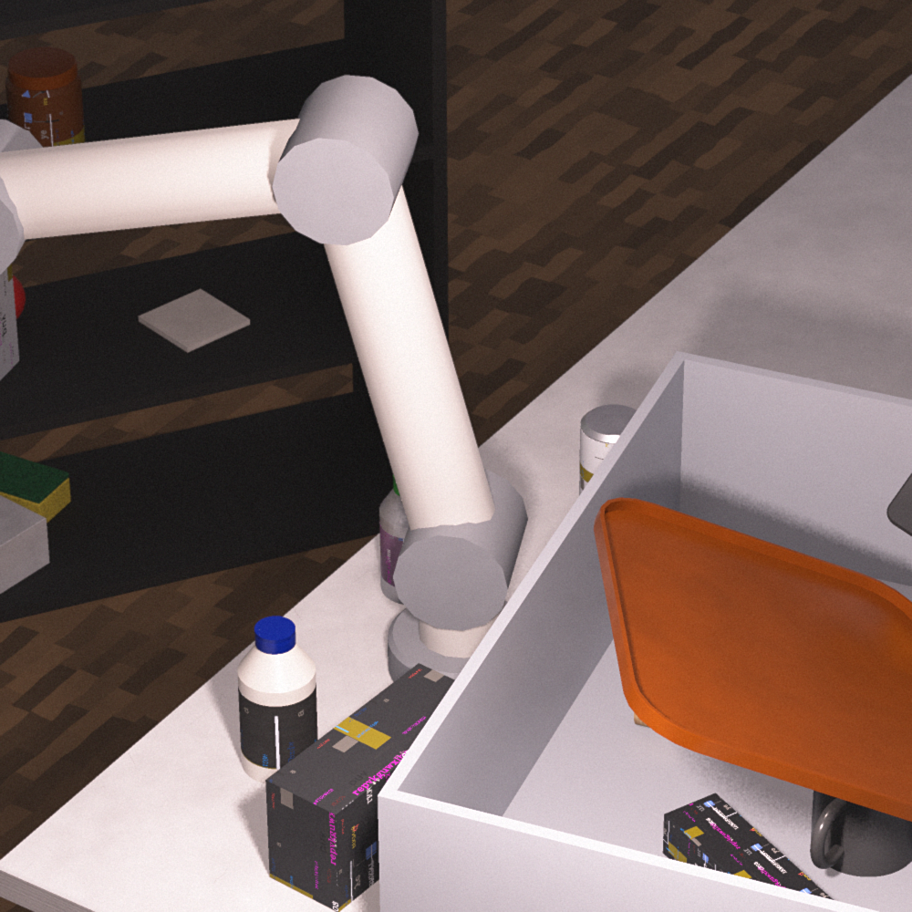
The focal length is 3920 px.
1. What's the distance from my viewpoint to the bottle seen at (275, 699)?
The camera is 2.86 meters from the bottle seen at (275, 699).
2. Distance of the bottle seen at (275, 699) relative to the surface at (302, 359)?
About 1.27 meters apart.
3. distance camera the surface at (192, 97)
It's 4.10 meters away.
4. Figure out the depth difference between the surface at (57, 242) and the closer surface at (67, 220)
Close to 1.93 meters.
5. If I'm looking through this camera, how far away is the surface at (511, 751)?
Approximately 2.85 meters.
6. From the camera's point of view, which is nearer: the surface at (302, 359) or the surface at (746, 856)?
The surface at (746, 856) is closest.
